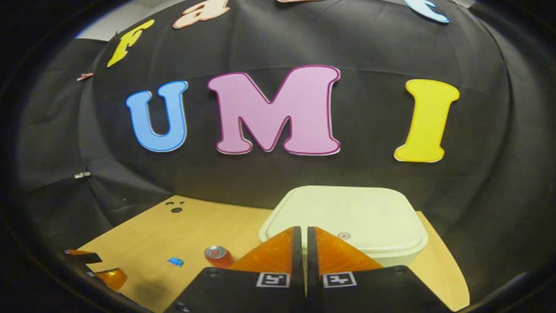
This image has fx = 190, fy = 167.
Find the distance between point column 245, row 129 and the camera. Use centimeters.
52.4 centimeters
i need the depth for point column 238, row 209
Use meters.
0.745 meters
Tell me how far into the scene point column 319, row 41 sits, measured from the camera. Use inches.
14.0 inches
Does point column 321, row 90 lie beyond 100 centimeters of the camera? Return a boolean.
false
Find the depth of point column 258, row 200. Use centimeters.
65.8 centimeters
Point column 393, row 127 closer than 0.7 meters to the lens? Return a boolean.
true
